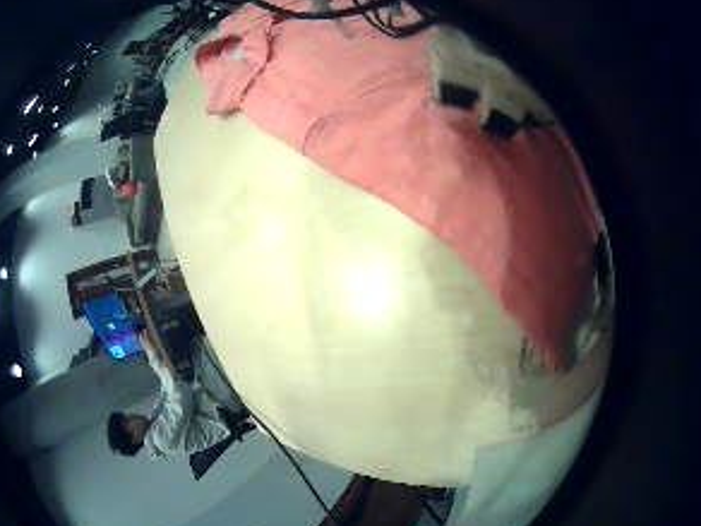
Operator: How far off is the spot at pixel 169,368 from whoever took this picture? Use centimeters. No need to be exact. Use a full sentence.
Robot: Along the camera's viewing axis, the spot at pixel 169,368 is 46 centimeters out.
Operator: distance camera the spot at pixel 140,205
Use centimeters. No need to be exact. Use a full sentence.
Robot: From the lens, the spot at pixel 140,205 is about 146 centimeters away.
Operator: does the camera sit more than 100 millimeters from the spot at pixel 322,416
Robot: yep
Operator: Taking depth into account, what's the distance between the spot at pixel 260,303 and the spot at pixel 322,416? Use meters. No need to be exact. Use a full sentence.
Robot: A straight line from the spot at pixel 260,303 to the spot at pixel 322,416 would be 0.14 meters long.
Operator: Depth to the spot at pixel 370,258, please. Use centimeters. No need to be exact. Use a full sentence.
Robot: The depth of the spot at pixel 370,258 is 11 centimeters.
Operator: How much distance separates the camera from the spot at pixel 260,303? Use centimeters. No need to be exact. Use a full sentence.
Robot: Relative to the camera, the spot at pixel 260,303 sits at a depth of 15 centimeters.
